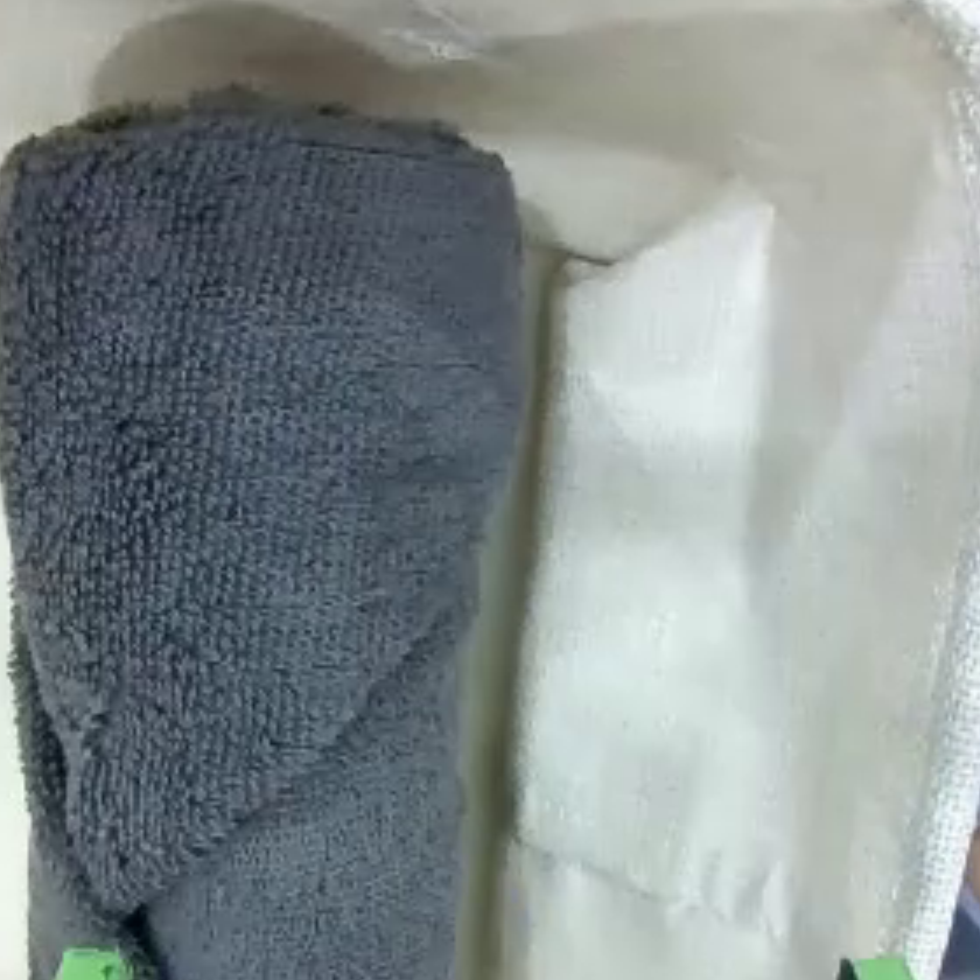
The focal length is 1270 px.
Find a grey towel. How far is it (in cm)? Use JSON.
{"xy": [257, 369], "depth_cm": 15.5}
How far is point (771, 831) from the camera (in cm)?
20.8
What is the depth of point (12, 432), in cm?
15.1
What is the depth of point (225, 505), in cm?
15.9
